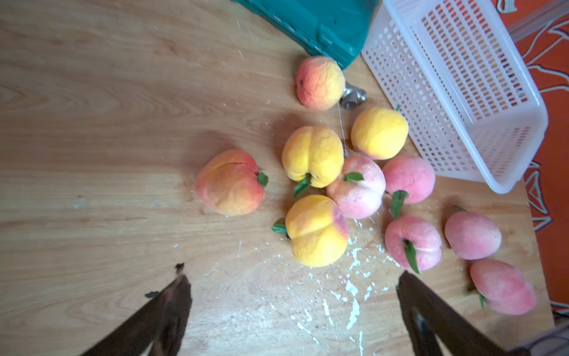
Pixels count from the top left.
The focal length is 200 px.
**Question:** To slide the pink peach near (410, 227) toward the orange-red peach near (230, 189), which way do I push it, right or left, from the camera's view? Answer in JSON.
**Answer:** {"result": "left"}

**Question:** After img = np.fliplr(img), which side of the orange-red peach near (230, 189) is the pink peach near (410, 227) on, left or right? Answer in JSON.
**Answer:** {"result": "left"}

